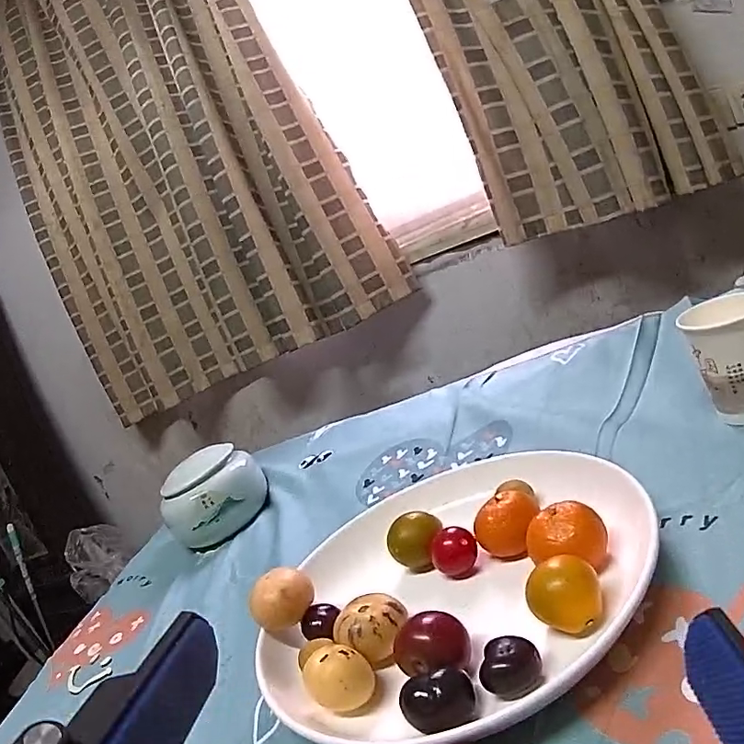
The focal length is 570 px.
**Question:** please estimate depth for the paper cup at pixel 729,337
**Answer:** 349 millimeters

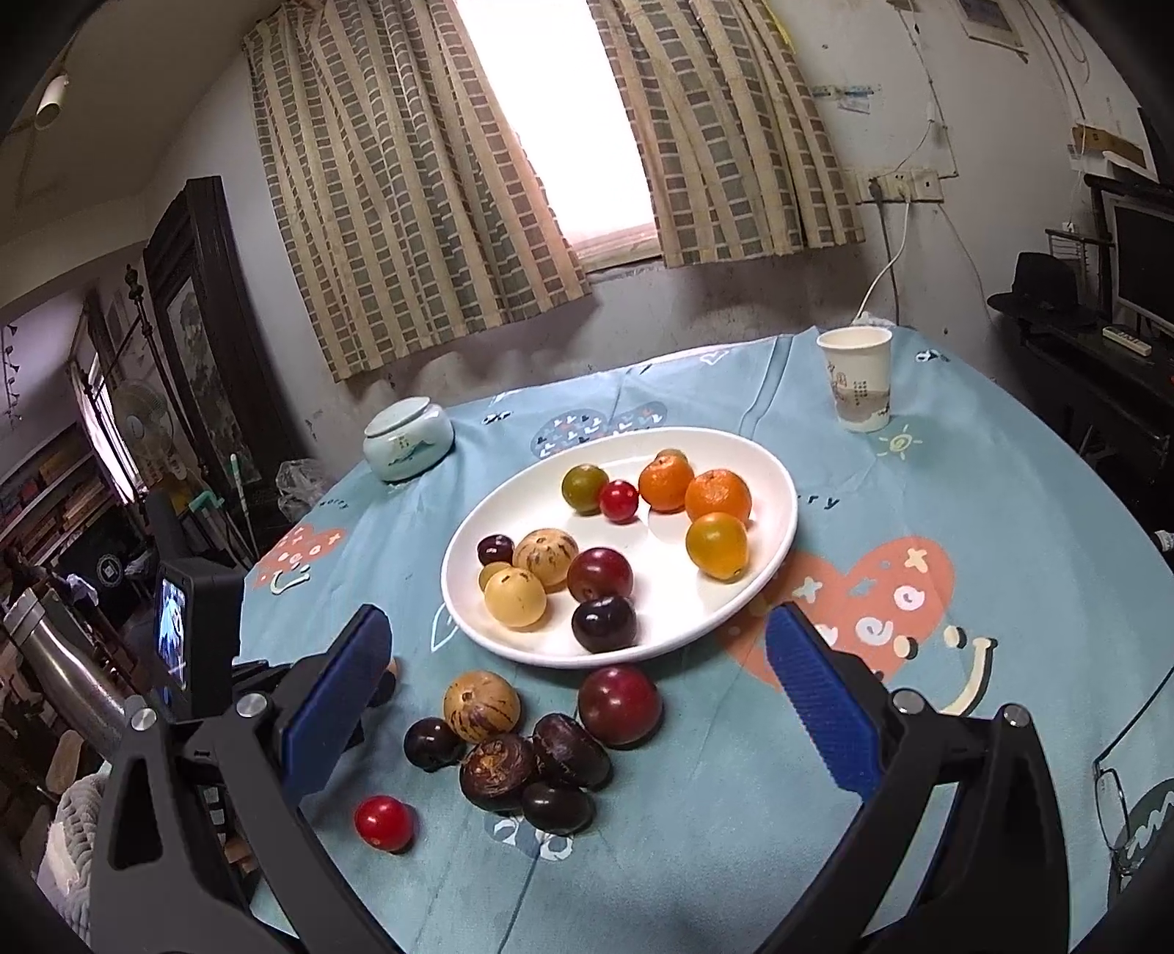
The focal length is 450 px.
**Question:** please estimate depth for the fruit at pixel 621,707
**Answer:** 185 millimeters

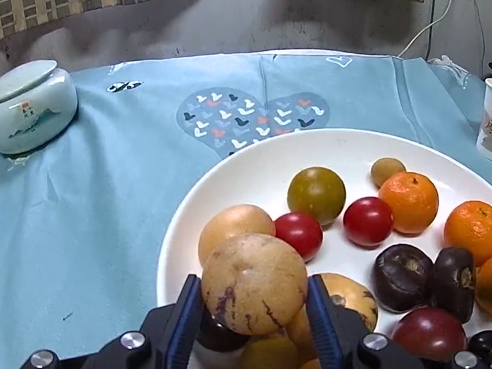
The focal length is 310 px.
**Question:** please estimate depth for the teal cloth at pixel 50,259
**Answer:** 195 millimeters

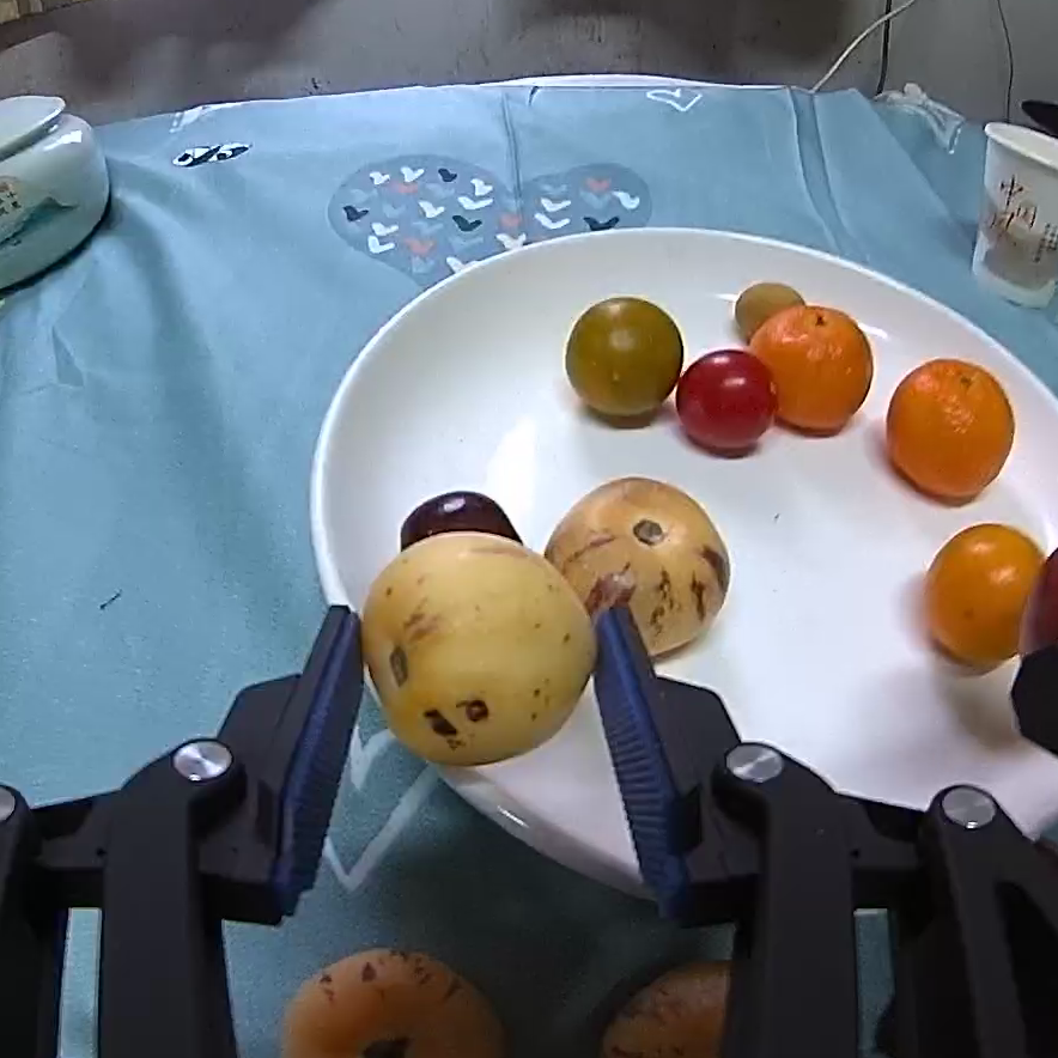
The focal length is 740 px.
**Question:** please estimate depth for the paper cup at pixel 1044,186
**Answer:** 264 millimeters

